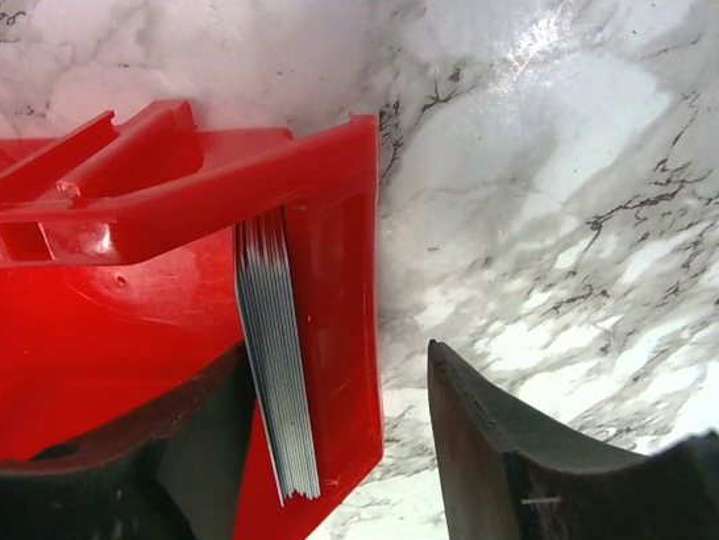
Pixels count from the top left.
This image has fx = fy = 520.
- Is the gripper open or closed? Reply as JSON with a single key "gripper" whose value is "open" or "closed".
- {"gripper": "open"}
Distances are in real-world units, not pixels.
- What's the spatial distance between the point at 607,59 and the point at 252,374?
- Around 128 millimeters
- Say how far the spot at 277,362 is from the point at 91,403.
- Around 107 millimeters
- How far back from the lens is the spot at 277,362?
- Around 129 millimeters
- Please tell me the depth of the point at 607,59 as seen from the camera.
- Around 139 millimeters
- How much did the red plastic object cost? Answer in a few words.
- Can't tell from the photo.
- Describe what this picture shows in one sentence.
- Two dark gripper fingers are on either side of the wall of a red plastic holder, which contains a stack of thin grey sheets or cards and sits on a white and grey marbled surface.
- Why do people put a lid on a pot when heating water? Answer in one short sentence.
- A lid keeps the heat in, so the water boils faster.
